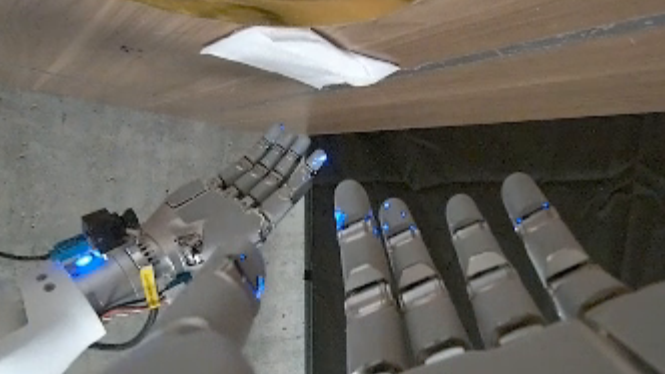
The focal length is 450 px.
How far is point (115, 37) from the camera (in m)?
0.448
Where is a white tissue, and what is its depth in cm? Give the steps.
Pixel: (337, 69)
Endpoints: (233, 34), (380, 79)
Size in pixels = sqrt((380 - 233)**2 + (79 - 34)**2) = 154 px
Real size ~ 15.7 cm
Distance from the camera = focal length * real size / size in pixels = 450 * 15.7 / 154 = 45.9 cm
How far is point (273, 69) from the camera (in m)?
0.490
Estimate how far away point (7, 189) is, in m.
0.816
